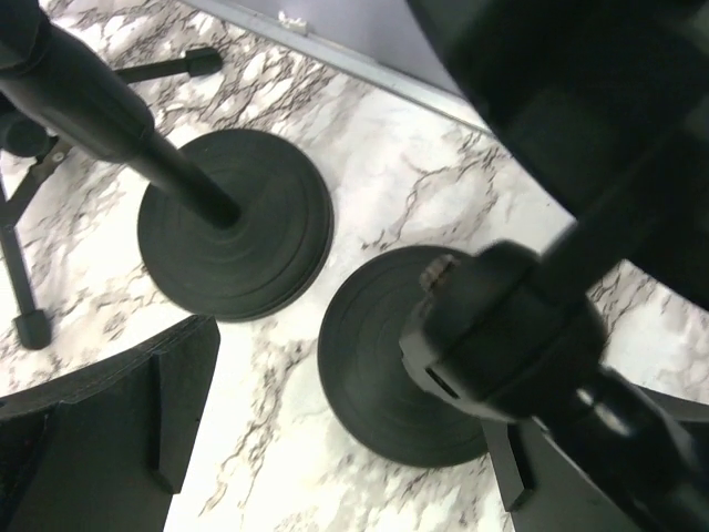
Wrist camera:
the tripod leg at 22,277 lateral offset from jaws:
left 0.174 metres
forward distance from the fingertips along the tool axis to the tripod leg at 22,277:
0.066 metres
